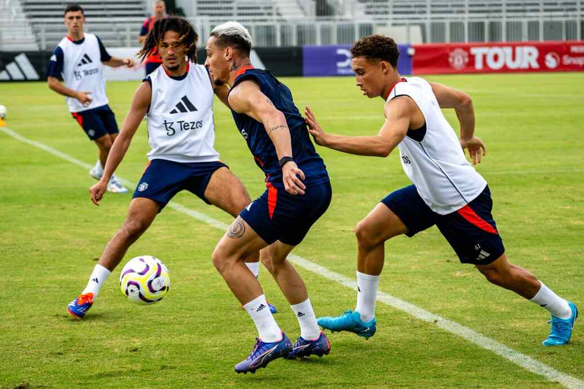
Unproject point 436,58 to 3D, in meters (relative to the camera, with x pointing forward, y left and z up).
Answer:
(37.76, -5.91, 5.59)

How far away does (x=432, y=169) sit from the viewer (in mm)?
5534

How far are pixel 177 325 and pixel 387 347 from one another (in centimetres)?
147

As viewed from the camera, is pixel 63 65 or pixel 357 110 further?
pixel 357 110

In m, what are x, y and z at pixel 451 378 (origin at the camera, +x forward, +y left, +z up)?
(5.08, -0.88, -1.01)

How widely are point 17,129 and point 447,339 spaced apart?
15422 millimetres

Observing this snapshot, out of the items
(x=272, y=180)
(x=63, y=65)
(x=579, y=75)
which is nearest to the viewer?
(x=272, y=180)

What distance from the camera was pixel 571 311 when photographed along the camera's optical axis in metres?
5.73

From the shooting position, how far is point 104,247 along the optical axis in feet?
29.0

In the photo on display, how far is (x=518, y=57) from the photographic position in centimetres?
3926

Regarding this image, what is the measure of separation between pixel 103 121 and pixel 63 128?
7.92 m

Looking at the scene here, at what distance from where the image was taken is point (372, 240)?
5.90 m

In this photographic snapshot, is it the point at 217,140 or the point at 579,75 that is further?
the point at 579,75

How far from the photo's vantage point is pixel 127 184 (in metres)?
12.6

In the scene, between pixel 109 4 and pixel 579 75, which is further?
pixel 109 4

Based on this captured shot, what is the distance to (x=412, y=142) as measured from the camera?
218 inches

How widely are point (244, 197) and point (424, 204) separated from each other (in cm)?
156

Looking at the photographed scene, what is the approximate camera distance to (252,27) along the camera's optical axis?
1544 inches

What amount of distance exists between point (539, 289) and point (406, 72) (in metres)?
31.6

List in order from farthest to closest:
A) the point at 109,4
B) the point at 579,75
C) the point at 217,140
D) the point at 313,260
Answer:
the point at 109,4
the point at 579,75
the point at 217,140
the point at 313,260

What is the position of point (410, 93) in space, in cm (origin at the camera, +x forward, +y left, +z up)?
(538, -69, 59)

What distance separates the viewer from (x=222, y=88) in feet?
23.3

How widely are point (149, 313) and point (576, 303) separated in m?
3.04
